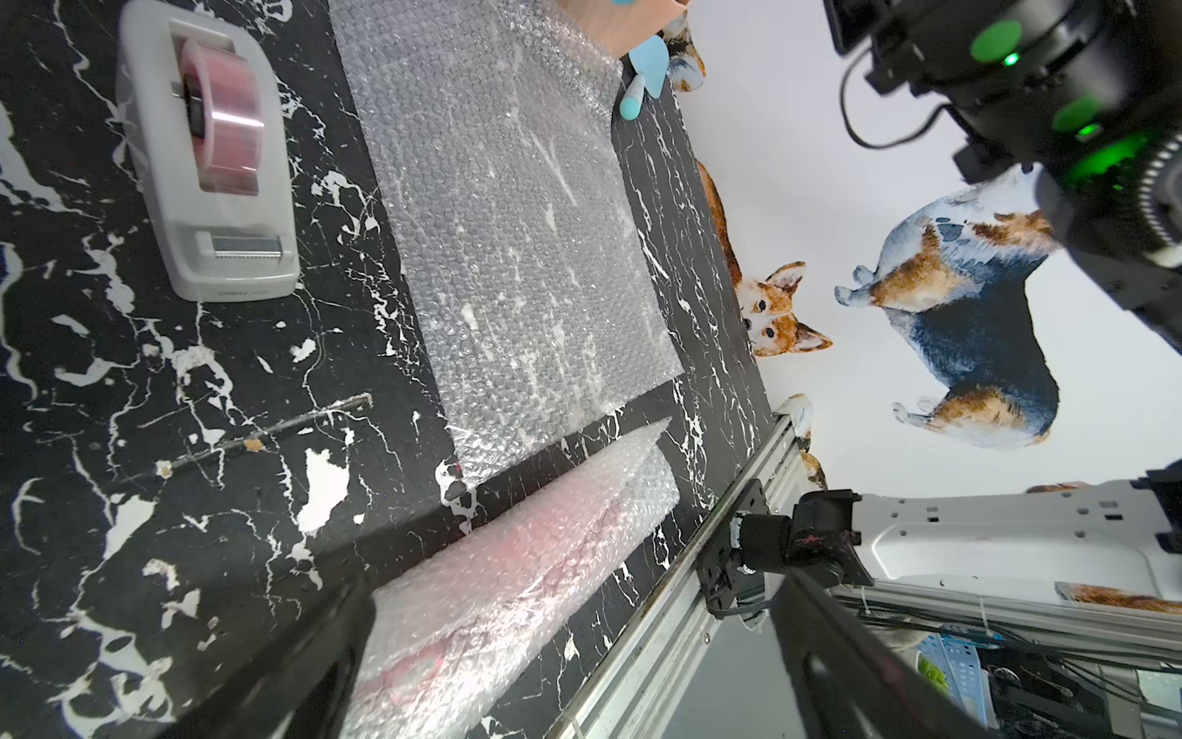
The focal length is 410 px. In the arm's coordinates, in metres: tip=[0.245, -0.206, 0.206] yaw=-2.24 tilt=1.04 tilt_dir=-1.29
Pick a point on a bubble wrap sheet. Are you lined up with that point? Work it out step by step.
Bubble wrap sheet: at (474, 611)
Going straight down, the gripper lands at: (327, 543)
Gap right in the image ≈ 0.059 m
Gap up in the image ≈ -0.031 m
Image right, in the arm's axes = (cos(yaw), sin(yaw)) = (cos(-2.24), sin(-2.24)) = (-0.620, -0.784)
Image up, in the arm's axes = (-sin(yaw), cos(yaw)) = (0.784, -0.620)
Move = gap right × image right + gap up × image up = 0.059 × (-0.620, -0.784) + (-0.031) × (0.784, -0.620) = (-0.061, -0.027) m
New position = tip + move = (0.245, -0.206) + (-0.061, -0.027) = (0.184, -0.233) m
Length of the move = √((-0.061)² + (-0.027)²) = 0.067 m
Lined up (within 0.02 m)? 0.067 ≥ 0.02, so no
